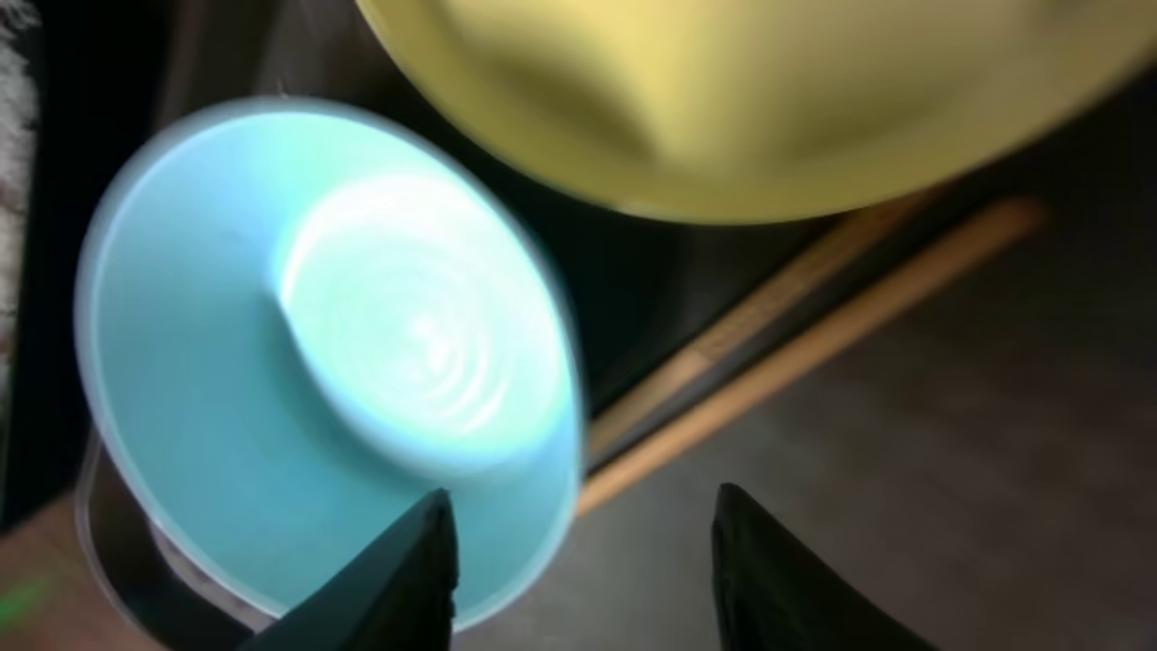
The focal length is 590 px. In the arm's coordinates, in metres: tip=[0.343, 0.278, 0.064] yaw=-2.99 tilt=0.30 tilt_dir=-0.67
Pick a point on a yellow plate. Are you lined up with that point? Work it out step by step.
Yellow plate: pixel (705, 111)
Going straight down, the gripper lands at: (627, 397)
Offset right in the image ≈ 0.018 m
Offset up in the image ≈ 0.075 m
Image right, in the arm's axes = (cos(yaw), sin(yaw)) = (cos(-2.99), sin(-2.99)) = (-0.989, -0.151)
Image up, in the arm's axes = (-sin(yaw), cos(yaw)) = (0.151, -0.989)
Move = offset right · image right + offset up · image up = 0.018 · (-0.989, -0.151) + 0.075 · (0.151, -0.989) = (-0.006, -0.077) m
Goal = tip + move = (0.343, 0.278) + (-0.006, -0.077) = (0.337, 0.201) m
Length of the move = √((-0.006)² + (-0.077)²) = 0.077 m
Lined up (within 0.02 m)? 0.077 ≥ 0.02, so no
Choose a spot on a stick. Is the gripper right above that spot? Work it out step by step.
Stick: pixel (1009, 219)
Going straight down, the gripper lands at: (627, 397)
Offset right in the image ≈ 0.087 m
Offset up in the image ≈ 0.050 m
Image right, in the arm's axes = (cos(yaw), sin(yaw)) = (cos(-2.99), sin(-2.99)) = (-0.989, -0.151)
Image up, in the arm's axes = (-sin(yaw), cos(yaw)) = (0.151, -0.989)
Move = offset right · image right + offset up · image up = 0.087 · (-0.989, -0.151) + 0.050 · (0.151, -0.989) = (-0.078, -0.063) m
Goal = tip + move = (0.343, 0.278) + (-0.078, -0.063) = (0.265, 0.215) m
Length of the move = √((-0.078)² + (-0.063)²) = 0.100 m
Lined up (within 0.02 m)? 0.100 ≥ 0.02, so no
